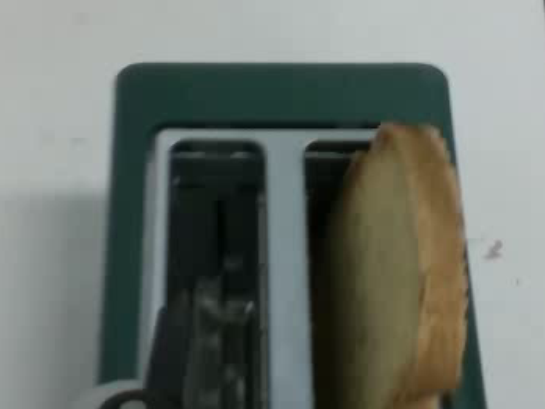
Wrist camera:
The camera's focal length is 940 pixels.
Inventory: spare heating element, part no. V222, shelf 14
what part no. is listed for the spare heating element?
The part number is V222.
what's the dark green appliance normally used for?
browning slices of bread
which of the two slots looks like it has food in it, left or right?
The right slot has food in it.
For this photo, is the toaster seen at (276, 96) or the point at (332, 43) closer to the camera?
the toaster seen at (276, 96)
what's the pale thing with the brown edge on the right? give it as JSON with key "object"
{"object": "slice of bread"}
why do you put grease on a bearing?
It cuts friction and wear between the moving parts.
